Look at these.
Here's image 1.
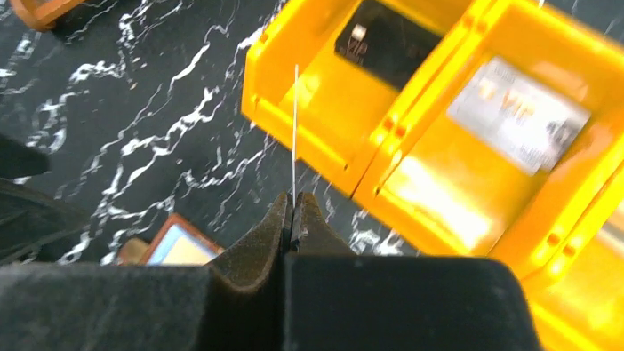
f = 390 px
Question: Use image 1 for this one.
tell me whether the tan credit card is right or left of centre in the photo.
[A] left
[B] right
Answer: [B] right

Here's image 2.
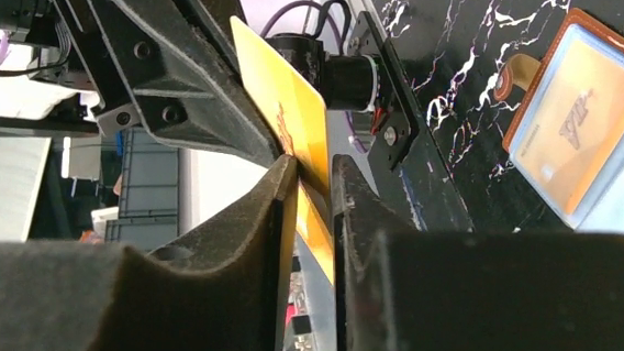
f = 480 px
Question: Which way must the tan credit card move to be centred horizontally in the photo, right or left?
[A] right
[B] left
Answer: [B] left

